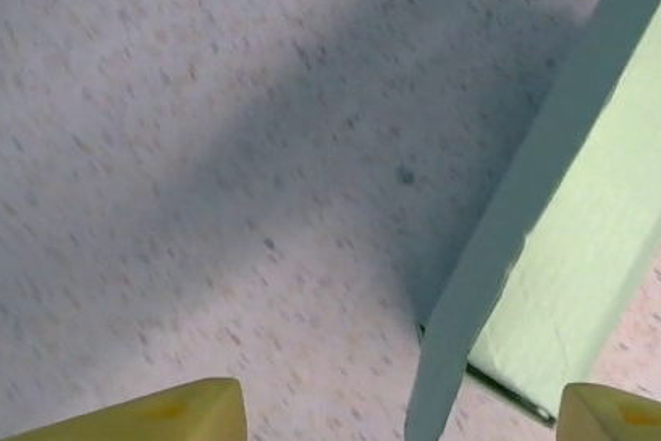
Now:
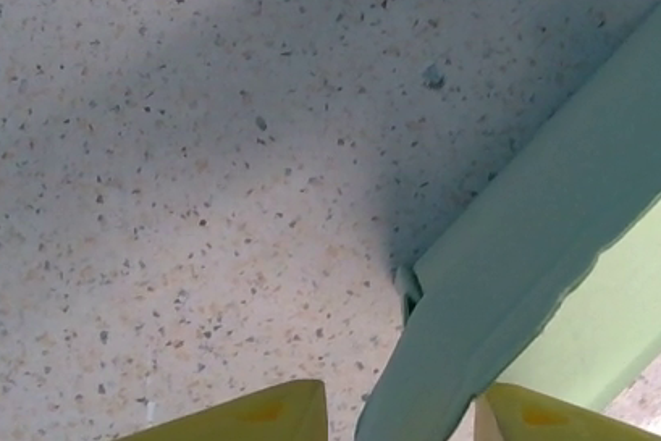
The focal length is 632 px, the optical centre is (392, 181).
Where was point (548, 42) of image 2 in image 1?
[491, 125]
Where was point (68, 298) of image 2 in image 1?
hidden
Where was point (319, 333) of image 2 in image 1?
[355, 415]
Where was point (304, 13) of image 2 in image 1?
[287, 146]
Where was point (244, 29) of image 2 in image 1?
[240, 170]
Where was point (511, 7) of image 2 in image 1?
[454, 104]
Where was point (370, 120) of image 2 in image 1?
[360, 221]
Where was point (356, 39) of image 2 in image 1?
[334, 158]
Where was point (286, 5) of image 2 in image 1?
[271, 143]
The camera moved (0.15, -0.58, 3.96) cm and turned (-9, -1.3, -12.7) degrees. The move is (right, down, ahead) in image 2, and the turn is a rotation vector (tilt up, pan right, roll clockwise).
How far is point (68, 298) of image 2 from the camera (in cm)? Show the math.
Same point in image 1: hidden, so can't triangulate
Depth by eye ≈ 22.5 cm
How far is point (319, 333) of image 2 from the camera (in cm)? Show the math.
Same point in image 1: (355, 415)
Lens distortion: small
Without the rotation = (355, 415) rotated by (9, 1.3, 12.7) degrees = (333, 296)
Parallax in y = 296 − 333 = -37 px
Pixels from centre = 296 − 181 = 115 px
Depth = (focal length × move down − pixels from centre × move ahead) ÷ parallax = (632 × (-0.58) − 115 × 3.96) ÷ (-37) = (-366.56 − 455.4) ÷ (-37) = -821.96 ÷ (-37) = 22.2 cm
